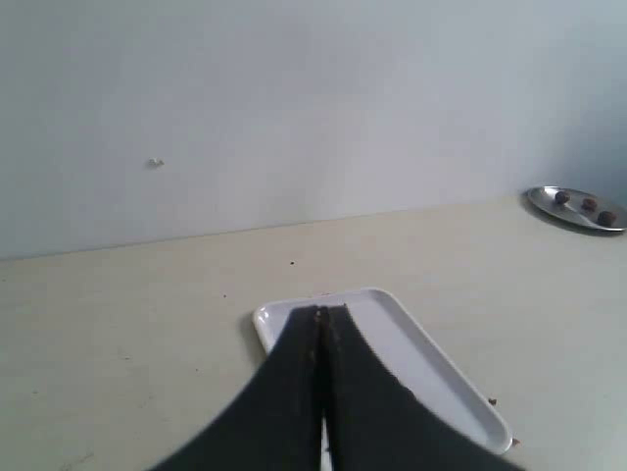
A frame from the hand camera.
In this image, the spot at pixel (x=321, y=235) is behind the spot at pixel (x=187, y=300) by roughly 0.195 m.
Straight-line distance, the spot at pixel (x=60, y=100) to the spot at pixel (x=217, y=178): 0.222 m.
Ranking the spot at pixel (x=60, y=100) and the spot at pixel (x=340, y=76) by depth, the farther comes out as the spot at pixel (x=340, y=76).
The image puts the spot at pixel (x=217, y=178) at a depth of 0.705 m.
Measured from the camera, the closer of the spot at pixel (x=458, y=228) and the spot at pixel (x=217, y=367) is the spot at pixel (x=217, y=367).
